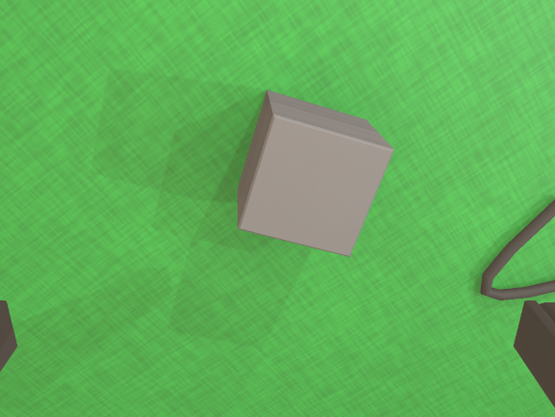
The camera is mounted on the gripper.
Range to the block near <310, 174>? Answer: Approx. 6.0 inches.
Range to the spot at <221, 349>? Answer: Approx. 8.8 inches.
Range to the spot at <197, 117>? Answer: Approx. 7.2 inches.
